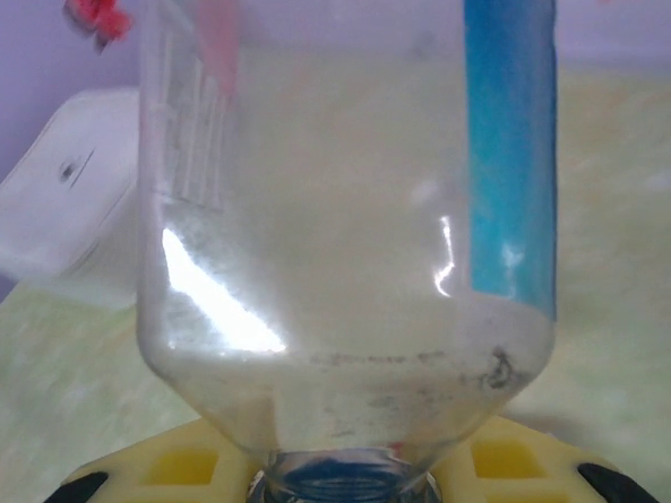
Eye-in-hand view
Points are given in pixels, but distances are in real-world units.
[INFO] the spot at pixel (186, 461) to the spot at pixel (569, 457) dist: 5.9cm
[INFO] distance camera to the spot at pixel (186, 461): 6.9cm
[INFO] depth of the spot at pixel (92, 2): 61.1cm
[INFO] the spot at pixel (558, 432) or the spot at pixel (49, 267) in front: the spot at pixel (558, 432)
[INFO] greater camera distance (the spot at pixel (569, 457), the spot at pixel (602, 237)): the spot at pixel (602, 237)
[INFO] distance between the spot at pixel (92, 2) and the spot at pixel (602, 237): 70.3cm
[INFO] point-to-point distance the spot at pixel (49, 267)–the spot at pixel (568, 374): 45.7cm
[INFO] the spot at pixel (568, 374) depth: 30.5cm
